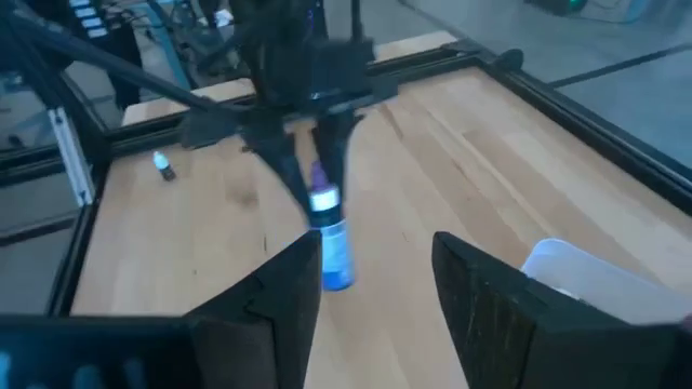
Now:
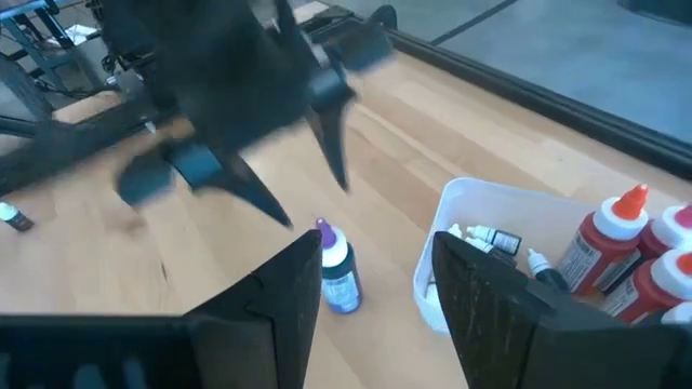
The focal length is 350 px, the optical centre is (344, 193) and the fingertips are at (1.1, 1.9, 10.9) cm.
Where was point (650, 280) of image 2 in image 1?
out of view
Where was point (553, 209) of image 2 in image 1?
[647, 295]
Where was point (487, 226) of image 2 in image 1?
[570, 291]
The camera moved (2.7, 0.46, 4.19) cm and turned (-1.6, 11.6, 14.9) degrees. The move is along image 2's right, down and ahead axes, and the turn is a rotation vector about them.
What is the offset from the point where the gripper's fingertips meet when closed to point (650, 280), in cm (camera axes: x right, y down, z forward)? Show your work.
In image 1: out of view, so can't triangulate
Depth: about 22.2 cm
Right of the camera: about 19.7 cm
Down from the camera: about 5.6 cm
Offset = (right, down, depth) - fingertips = (19.7, 5.6, 22.2) - (1.1, 1.9, 10.9) = (18.6, 3.7, 11.3) cm
Between the fingers? no
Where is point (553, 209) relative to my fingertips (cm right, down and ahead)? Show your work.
In image 1: (647, 295)
Lens distortion: small
With the camera's turn undone = (647, 295) rotated by (1.6, -11.6, -14.9) degrees = (552, 210)
Parallax in x = 552 - 553 = -1 px, too small to triangulate
Depth: about 29.5 cm
Right of the camera = (x - centre x) * depth / focal length = (553 - 344) * 29.5 / 350 = 17.6 cm
Down from the camera = (y - centre y) * depth / focal length = (209 - 193) * 29.5 / 350 = 1.3 cm
Offset = (right, down, depth) - fingertips = (17.6, 1.3, 29.5) - (1.1, 1.9, 10.9) = (16.5, -0.6, 18.6) cm
Between the fingers? no
